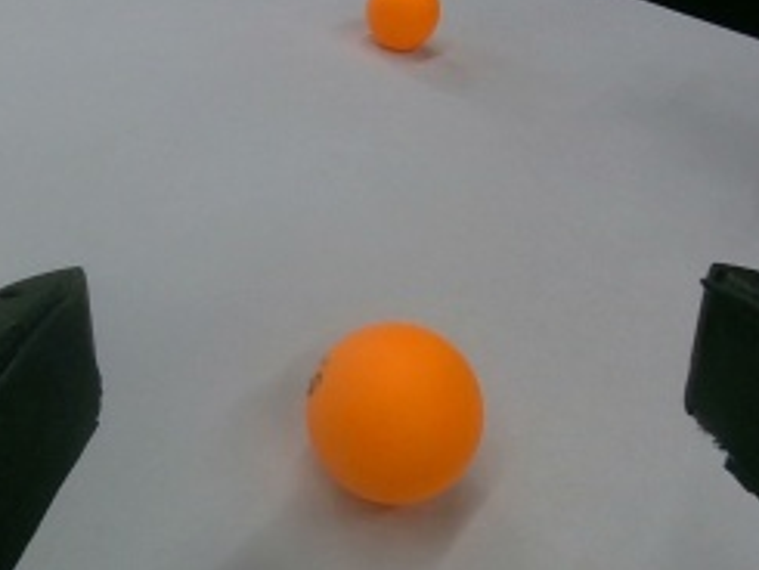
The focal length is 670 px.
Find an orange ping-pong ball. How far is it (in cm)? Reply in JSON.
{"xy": [394, 410], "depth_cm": 13.7}
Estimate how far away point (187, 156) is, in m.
0.261
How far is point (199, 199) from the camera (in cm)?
24.1
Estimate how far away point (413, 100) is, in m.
0.328
